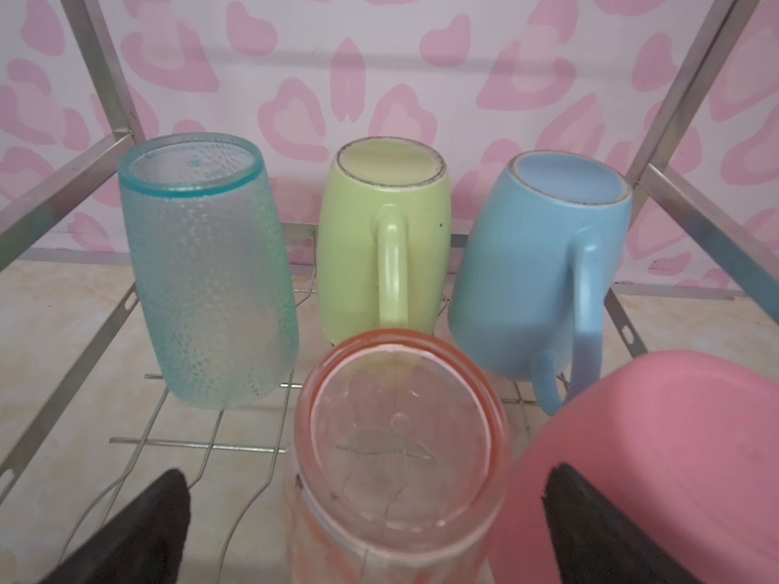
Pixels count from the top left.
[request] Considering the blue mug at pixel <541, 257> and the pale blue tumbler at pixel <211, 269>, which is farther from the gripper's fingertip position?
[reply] blue mug
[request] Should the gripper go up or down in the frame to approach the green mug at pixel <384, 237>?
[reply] up
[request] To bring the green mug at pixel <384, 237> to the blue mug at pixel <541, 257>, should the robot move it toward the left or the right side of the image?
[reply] right
